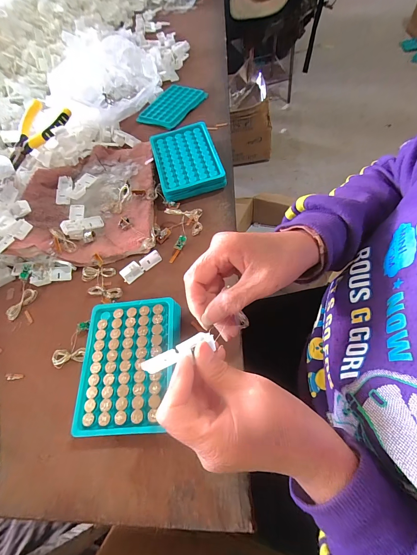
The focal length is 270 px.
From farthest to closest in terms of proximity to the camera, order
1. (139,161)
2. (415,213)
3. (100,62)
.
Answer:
(100,62) → (139,161) → (415,213)

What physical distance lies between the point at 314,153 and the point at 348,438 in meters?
1.65

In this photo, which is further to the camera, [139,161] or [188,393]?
[139,161]

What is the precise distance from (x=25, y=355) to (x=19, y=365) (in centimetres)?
1.3

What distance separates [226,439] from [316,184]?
1.56 meters

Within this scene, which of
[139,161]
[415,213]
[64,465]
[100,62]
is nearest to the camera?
[415,213]

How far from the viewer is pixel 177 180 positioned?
0.41 meters

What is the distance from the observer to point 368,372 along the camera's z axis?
214 millimetres

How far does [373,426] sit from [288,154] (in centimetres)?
154.4

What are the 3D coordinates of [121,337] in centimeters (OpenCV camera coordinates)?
(-9.4, 6.4, 29.4)

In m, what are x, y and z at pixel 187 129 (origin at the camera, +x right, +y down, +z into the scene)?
(-0.035, -0.248, 0.451)

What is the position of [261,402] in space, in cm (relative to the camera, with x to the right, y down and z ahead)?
(3.5, 8.2, 18.2)

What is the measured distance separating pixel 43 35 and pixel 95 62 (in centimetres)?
29.7

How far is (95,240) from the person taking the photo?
388mm

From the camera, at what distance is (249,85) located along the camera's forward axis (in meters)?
1.42

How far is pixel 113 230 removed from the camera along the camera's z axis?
39.4 centimetres

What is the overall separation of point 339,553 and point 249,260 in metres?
0.21

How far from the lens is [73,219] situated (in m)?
0.39

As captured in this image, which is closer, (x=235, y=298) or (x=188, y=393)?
(x=188, y=393)

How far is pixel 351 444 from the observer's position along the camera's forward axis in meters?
0.20

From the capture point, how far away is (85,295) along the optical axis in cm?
36.5

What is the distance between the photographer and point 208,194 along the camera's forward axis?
1.374 feet

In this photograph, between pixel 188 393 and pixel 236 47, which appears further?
pixel 236 47
